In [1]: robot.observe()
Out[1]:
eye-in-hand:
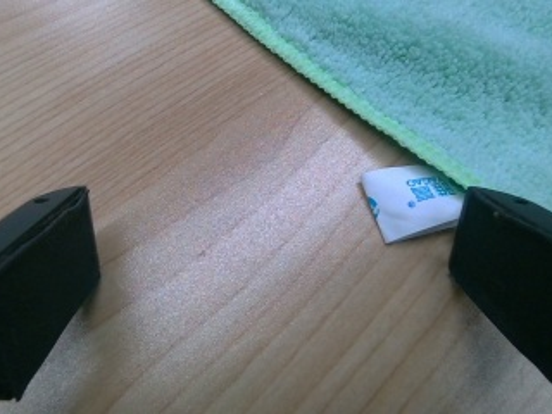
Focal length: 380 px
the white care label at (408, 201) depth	10.5 cm
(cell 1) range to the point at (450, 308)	9.7 cm
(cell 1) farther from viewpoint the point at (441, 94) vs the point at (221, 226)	the point at (441, 94)
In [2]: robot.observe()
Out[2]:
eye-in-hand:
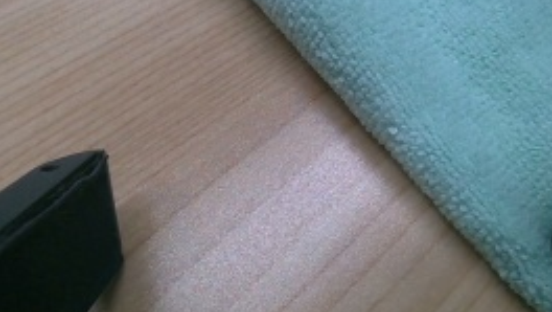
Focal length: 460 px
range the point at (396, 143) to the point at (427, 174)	0.9 cm
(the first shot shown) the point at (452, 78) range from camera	12.3 cm
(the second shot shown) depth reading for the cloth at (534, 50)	9.9 cm
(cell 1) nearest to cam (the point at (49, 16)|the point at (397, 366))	the point at (397, 366)
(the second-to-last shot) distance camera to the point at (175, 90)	11.8 cm
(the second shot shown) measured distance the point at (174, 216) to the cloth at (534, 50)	8.9 cm
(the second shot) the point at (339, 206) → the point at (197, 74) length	4.9 cm
